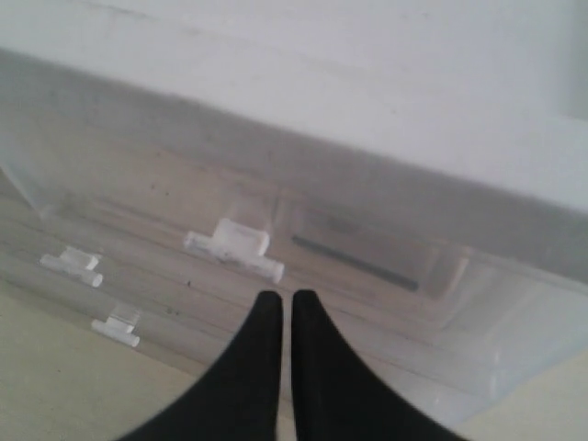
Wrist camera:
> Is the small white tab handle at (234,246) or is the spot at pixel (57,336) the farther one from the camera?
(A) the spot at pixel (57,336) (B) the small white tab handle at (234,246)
A
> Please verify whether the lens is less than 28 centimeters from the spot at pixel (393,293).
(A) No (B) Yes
B
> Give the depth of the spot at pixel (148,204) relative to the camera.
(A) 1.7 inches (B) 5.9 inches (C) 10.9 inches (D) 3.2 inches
B
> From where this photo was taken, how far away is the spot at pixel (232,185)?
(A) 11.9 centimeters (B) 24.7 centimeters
A
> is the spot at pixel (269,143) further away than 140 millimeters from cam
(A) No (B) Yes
A
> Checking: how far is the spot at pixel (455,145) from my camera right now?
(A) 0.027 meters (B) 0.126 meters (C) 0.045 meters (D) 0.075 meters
D
